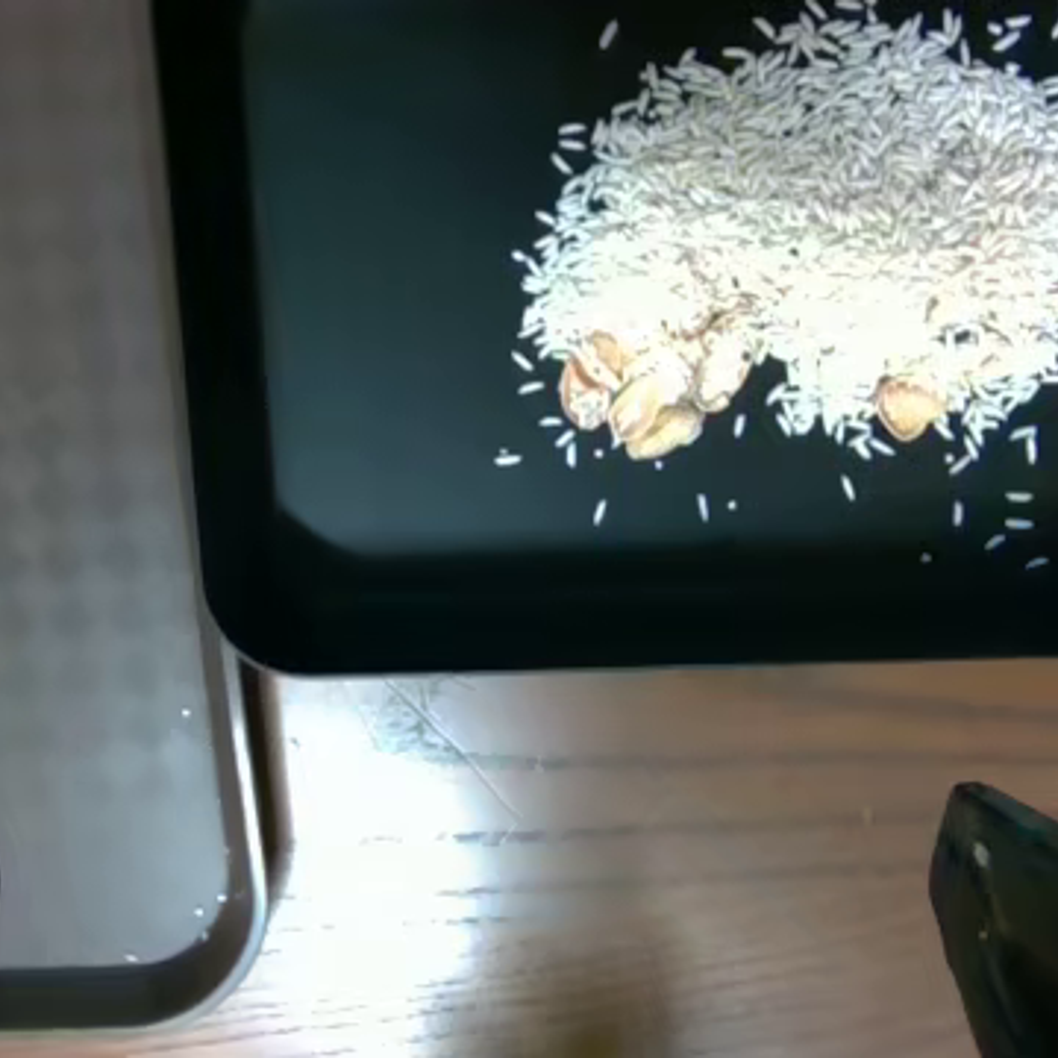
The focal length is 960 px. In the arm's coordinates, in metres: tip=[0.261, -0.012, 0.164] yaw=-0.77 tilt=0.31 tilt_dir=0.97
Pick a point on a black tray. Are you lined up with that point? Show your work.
Black tray: pixel (395, 586)
Where the gripper would land: (481, 570)
Offset right in the image ≈ -0.025 m
Offset up in the image ≈ -0.005 m
Image right, in the arm's axes = (cos(yaw), sin(yaw)) = (cos(-0.77), sin(-0.77)) = (0.718, -0.696)
Image up, in the arm's axes = (-sin(yaw), cos(yaw)) = (0.696, 0.718)
Move = offset right * image right + offset up * image up = -0.025 * (0.718, -0.696) + (-0.005) * (0.696, 0.718) = (-0.021, 0.014) m
Target = tip + move = (0.261, -0.012) + (-0.021, 0.014) = (0.240, 0.002) m
Length of the move = sqrt((-0.021)^2 + 0.014^2) = 0.025 m
Lined up (within 0.02 m)? 0.025 >= 0.02, so no
